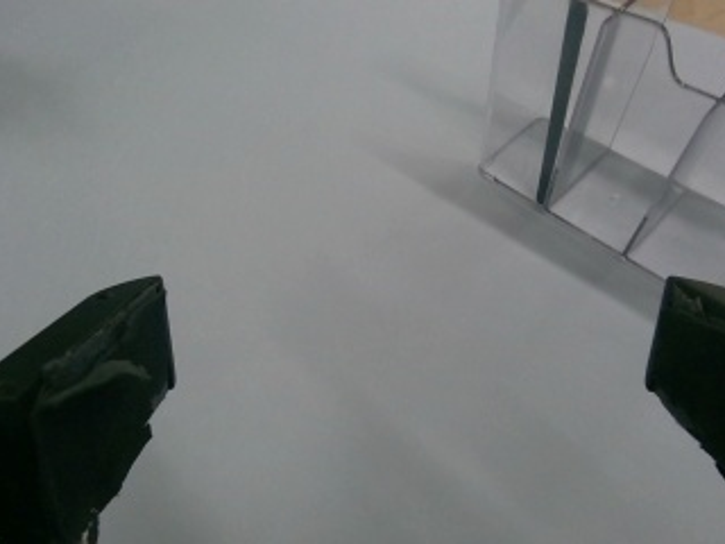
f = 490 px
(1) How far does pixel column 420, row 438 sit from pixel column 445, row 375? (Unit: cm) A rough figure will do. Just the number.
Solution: 3
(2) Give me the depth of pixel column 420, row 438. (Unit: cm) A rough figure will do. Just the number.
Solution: 19
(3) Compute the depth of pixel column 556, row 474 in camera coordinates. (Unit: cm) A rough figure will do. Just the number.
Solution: 18
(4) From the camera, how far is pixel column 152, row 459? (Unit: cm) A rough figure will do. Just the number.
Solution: 19
